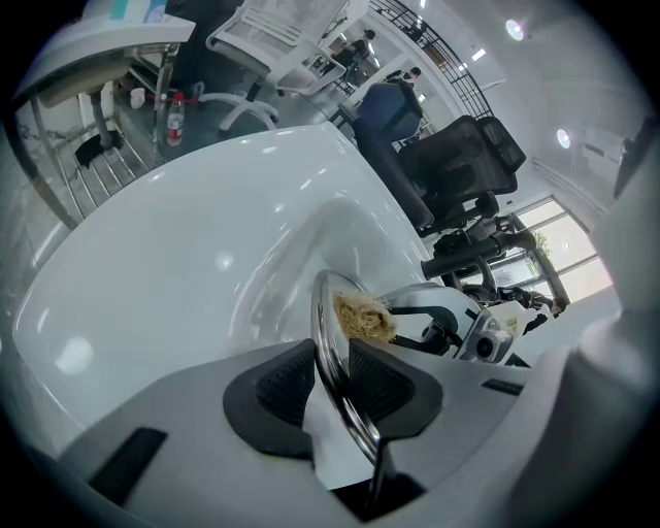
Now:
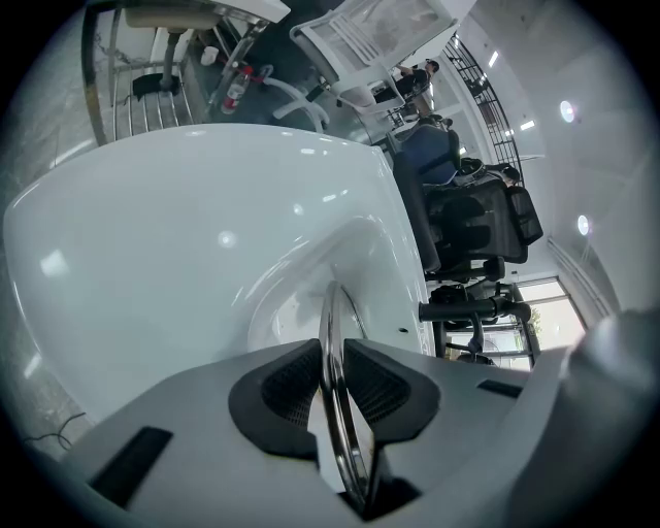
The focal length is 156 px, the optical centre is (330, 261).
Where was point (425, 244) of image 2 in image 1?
[412, 202]
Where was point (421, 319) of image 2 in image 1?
[427, 277]
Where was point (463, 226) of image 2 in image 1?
[444, 172]
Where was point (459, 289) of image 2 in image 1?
[460, 234]
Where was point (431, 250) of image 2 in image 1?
[420, 205]
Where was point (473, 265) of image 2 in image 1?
[466, 207]
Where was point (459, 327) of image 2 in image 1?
[470, 271]
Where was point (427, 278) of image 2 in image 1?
[424, 234]
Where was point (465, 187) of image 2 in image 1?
[434, 133]
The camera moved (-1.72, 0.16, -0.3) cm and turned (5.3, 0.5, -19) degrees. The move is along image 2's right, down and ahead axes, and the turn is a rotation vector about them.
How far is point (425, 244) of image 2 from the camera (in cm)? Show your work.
In image 1: (412, 202)
Lens distortion: too large to triangulate
Depth by eye ≈ 48.0 cm
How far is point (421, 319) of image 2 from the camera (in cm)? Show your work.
In image 1: (427, 277)
Lens distortion: too large to triangulate
Depth by eye ≈ 29.4 cm
